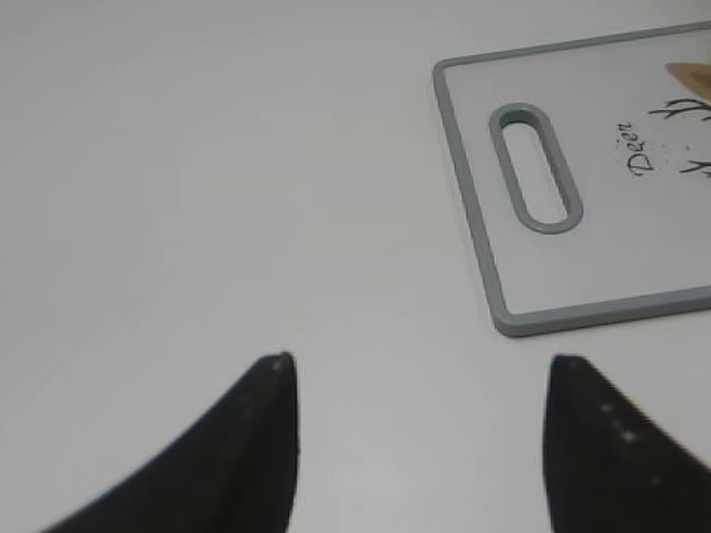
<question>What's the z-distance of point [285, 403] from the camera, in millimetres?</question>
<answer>108mm</answer>
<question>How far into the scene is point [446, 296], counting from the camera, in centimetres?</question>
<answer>40.5cm</answer>
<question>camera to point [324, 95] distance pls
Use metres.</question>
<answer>0.515m</answer>
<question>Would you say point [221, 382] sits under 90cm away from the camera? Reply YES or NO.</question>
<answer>YES</answer>
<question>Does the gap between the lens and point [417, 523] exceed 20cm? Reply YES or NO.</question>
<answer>YES</answer>
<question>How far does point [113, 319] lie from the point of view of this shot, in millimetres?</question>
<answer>424mm</answer>
